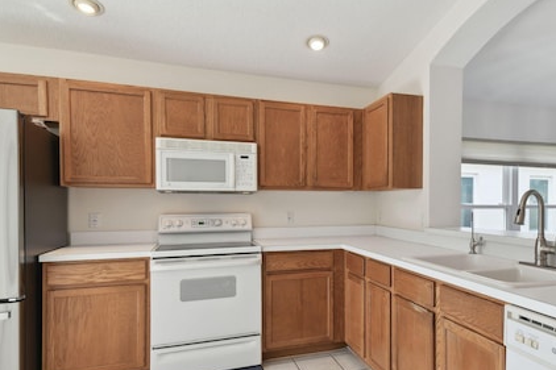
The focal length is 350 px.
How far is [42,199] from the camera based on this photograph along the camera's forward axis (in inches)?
102

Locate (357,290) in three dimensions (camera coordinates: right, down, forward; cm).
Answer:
(62, 80, 253)

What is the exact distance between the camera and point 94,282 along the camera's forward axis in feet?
8.22

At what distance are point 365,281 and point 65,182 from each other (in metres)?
2.29

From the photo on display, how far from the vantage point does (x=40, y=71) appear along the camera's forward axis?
3.07m

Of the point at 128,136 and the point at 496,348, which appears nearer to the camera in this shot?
the point at 496,348

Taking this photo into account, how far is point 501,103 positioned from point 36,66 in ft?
14.6

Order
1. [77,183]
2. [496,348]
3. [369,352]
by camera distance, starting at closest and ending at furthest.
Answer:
[496,348] → [369,352] → [77,183]

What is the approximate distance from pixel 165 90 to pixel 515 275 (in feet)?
9.04

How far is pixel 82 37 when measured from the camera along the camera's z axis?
9.58 ft

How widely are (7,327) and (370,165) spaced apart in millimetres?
2704

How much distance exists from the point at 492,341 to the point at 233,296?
182 cm

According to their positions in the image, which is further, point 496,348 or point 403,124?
point 403,124

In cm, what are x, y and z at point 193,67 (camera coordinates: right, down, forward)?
(-71, -103, 329)

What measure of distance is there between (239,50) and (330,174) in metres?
1.29

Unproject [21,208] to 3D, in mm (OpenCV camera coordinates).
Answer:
(-1484, 152, 2311)

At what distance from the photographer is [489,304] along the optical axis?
1.28m

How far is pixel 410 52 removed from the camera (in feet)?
9.53

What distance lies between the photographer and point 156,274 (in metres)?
2.54

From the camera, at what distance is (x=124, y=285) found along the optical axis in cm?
254

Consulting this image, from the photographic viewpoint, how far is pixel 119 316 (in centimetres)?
253

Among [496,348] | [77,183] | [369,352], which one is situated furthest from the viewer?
[77,183]

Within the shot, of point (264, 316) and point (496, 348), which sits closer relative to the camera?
point (496, 348)
